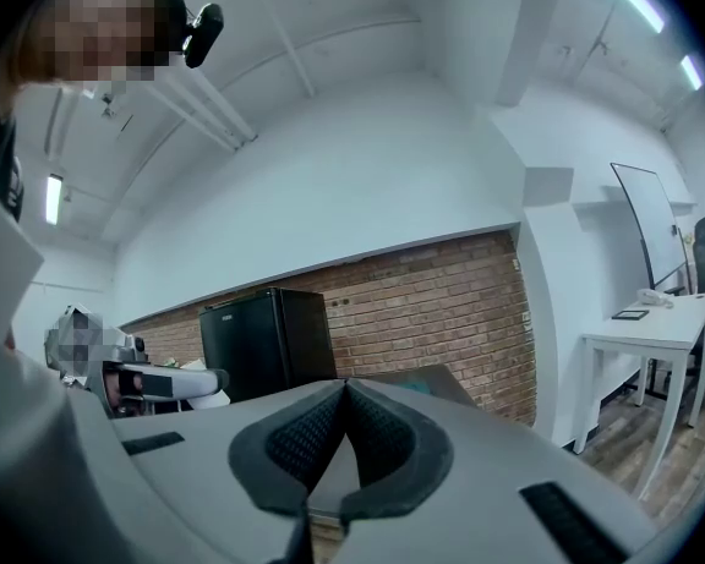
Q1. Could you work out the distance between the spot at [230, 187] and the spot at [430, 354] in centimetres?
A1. 192.2 cm

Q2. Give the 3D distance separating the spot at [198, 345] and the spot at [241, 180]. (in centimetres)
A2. 147.8 cm

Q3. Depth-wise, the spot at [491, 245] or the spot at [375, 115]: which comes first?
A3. The spot at [491, 245]

